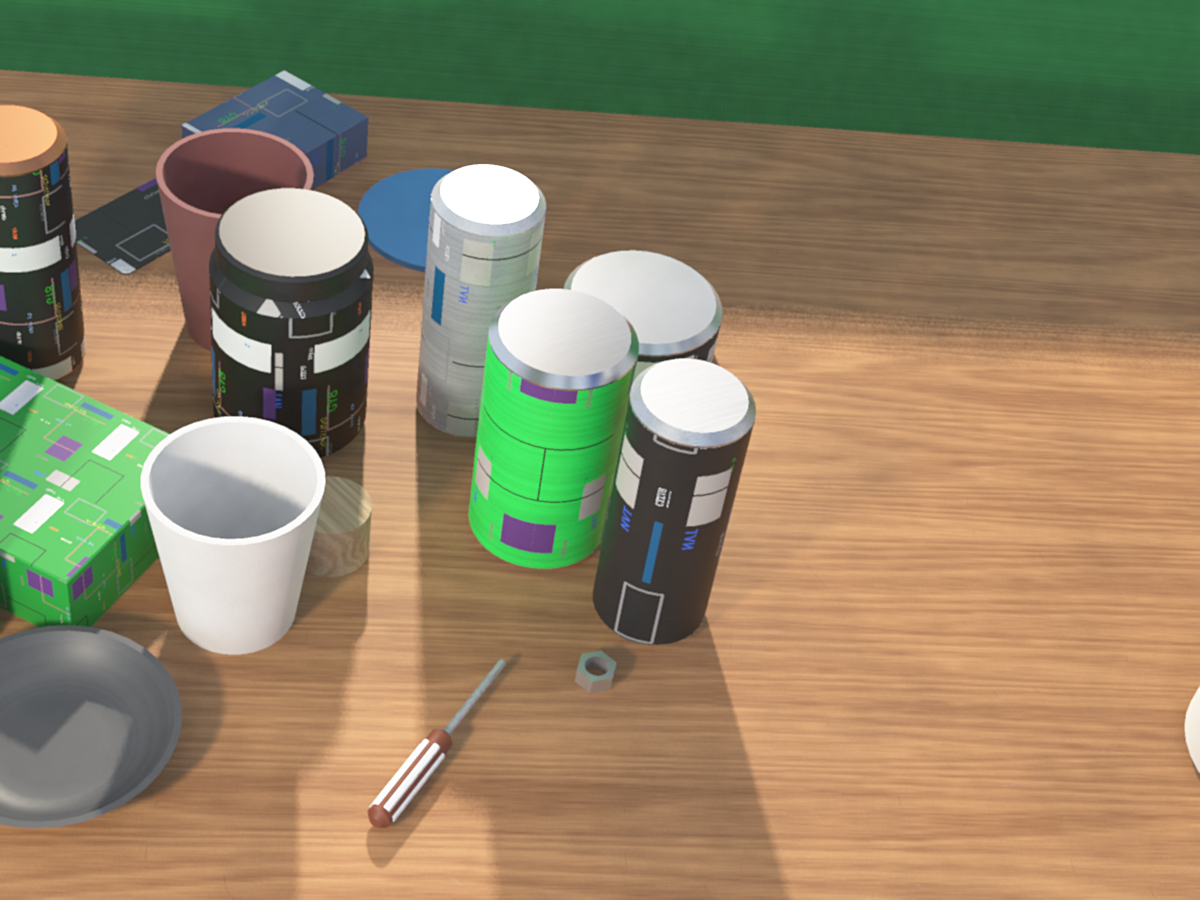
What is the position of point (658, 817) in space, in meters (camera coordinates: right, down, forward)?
(0.024, 0.154, 0.751)

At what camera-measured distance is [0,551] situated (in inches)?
29.79

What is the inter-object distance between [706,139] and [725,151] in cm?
1.6

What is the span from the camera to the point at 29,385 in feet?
2.720

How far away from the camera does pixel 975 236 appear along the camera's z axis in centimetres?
108.3

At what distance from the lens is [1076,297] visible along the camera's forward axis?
1.051 m

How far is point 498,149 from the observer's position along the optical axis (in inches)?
42.70

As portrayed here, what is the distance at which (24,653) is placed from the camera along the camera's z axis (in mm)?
753

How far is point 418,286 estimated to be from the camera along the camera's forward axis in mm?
981

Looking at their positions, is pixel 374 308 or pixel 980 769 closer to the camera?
pixel 980 769

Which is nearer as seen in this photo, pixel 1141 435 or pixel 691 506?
pixel 691 506

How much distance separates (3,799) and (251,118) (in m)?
0.454

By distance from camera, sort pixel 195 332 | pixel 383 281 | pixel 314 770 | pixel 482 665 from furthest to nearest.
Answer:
pixel 383 281, pixel 195 332, pixel 482 665, pixel 314 770

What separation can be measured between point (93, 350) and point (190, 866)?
312mm

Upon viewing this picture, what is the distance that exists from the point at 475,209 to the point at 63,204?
19.1 cm

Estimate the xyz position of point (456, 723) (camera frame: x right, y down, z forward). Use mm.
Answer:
(-61, 116, 764)

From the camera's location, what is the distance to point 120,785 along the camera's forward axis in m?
0.720

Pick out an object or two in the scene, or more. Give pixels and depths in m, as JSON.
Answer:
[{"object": "can", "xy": [472, 284], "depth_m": 0.828}, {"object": "cylinder", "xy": [340, 529], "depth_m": 0.806}]
